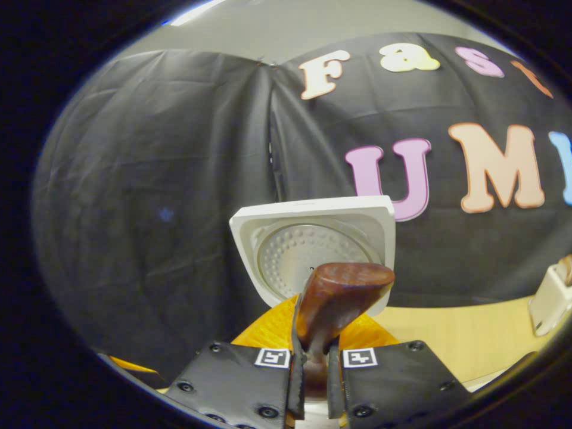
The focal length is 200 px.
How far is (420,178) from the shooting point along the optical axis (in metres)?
0.46

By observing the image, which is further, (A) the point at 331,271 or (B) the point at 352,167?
(B) the point at 352,167

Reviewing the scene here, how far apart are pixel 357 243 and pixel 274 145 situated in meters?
0.63

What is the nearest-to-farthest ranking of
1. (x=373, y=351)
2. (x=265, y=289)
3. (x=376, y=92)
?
(x=373, y=351) → (x=265, y=289) → (x=376, y=92)

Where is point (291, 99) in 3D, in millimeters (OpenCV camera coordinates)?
(-1, -557, 683)

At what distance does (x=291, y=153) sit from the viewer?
700 mm

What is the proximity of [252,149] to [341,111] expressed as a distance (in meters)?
0.37

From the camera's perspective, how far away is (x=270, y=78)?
63.1 cm

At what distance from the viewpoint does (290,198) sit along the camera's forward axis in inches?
28.08

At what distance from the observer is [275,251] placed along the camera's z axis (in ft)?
0.81

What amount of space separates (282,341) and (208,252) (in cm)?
74.1

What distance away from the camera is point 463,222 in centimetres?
39.0

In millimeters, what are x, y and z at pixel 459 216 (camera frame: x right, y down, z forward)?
(516, 2, 397)

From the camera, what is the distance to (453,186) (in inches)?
15.75

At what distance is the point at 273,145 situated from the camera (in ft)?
2.34

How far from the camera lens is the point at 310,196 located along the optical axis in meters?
0.69

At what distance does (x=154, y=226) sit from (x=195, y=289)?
348 millimetres

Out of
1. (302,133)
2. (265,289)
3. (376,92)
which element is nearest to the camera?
(265,289)

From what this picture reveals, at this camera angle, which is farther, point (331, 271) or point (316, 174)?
point (316, 174)

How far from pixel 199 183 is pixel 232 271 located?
0.43m

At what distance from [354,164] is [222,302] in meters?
0.84

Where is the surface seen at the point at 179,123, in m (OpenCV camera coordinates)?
(-0.489, -0.451, 0.652)

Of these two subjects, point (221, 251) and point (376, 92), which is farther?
point (221, 251)
